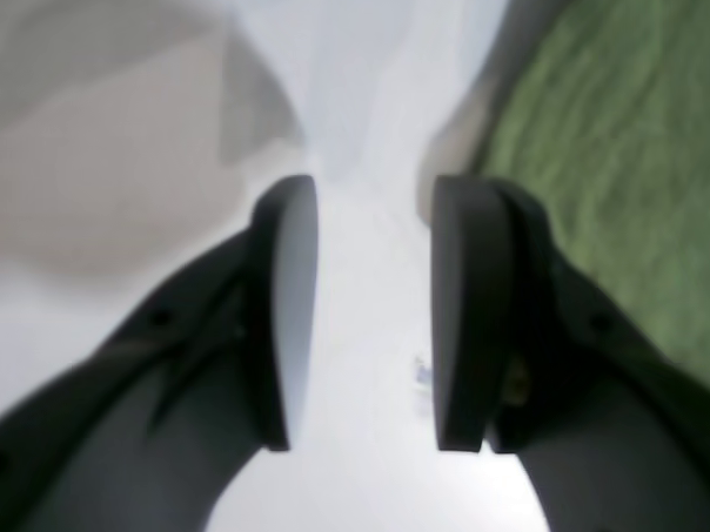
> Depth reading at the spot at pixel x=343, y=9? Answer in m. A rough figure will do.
0.14 meters
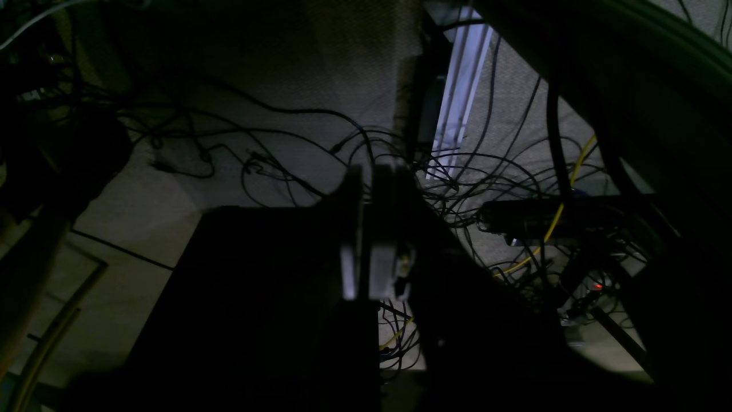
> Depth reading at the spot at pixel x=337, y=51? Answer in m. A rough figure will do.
0.48 meters
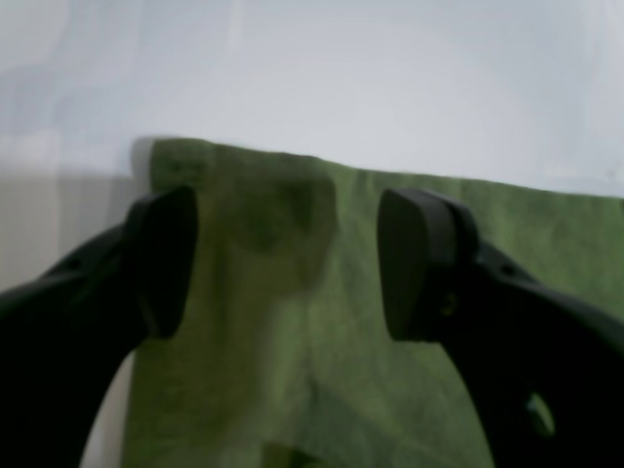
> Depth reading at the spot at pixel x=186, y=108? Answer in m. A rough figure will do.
0.13 meters
